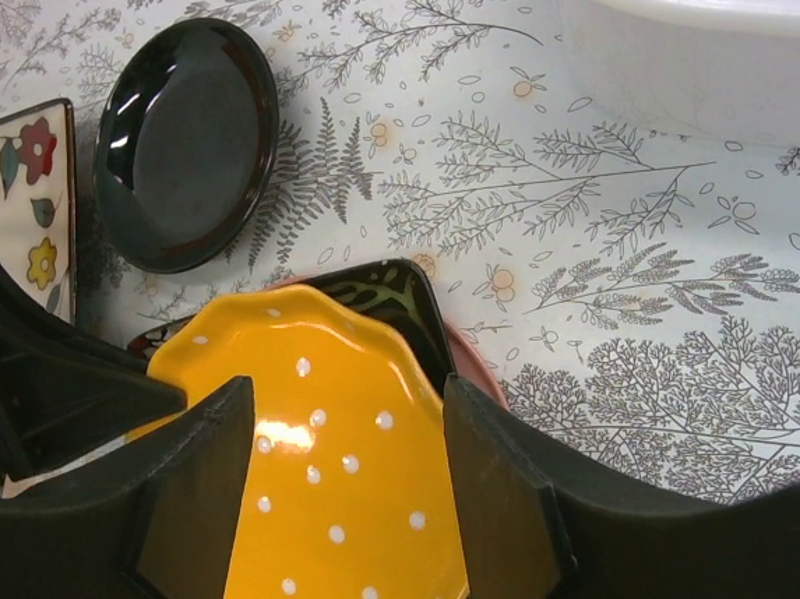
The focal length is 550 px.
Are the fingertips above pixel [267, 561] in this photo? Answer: Yes.
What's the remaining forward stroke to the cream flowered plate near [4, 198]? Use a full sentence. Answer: The forward distance from the fingertips along the gripper's axis to the cream flowered plate near [4, 198] is 23.1 cm.
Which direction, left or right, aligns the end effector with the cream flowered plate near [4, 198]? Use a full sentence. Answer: Horizontally, the cream flowered plate near [4, 198] is offset from the gripper to the left.
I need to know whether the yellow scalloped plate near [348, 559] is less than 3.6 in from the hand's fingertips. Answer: No
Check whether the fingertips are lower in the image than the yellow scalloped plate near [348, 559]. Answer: No.
